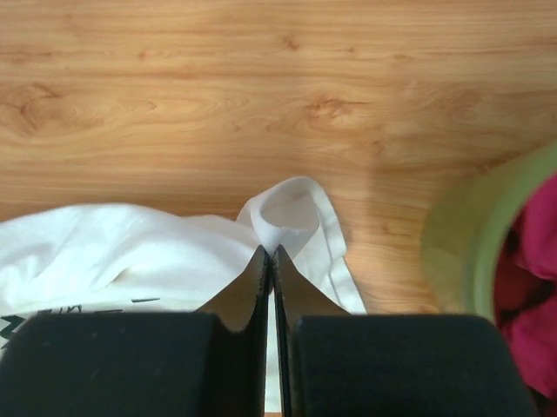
[INFO] the point at (36, 76) camera range (millimeters): 349
[INFO] the point at (390, 113) z distance from camera (millimeters): 307
[INFO] spatial distance the point at (390, 113) to the point at (135, 179) (millimeters): 255
[INFO] the point at (72, 198) distance from viewpoint (millimeters): 347
[INFO] range to the point at (423, 168) (millimeters): 305
[INFO] the point at (135, 179) camera range (millimeters): 338
[INFO] the point at (354, 209) distance from lens (millimeters): 313
[INFO] the point at (349, 224) z-depth (millimeters): 314
